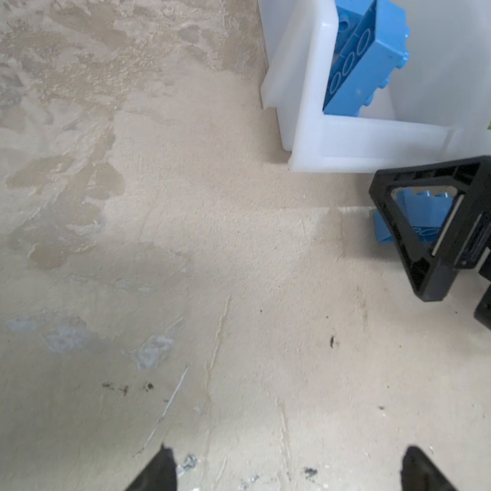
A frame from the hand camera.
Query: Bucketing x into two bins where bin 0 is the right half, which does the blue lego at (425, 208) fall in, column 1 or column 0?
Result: Column 0
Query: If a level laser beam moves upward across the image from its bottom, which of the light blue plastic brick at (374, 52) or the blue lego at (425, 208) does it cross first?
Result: The blue lego
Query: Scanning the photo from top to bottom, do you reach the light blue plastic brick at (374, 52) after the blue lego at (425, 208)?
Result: No
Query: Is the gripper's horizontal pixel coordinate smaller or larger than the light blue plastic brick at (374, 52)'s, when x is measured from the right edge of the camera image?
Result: Larger
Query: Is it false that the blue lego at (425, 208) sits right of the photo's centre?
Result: No
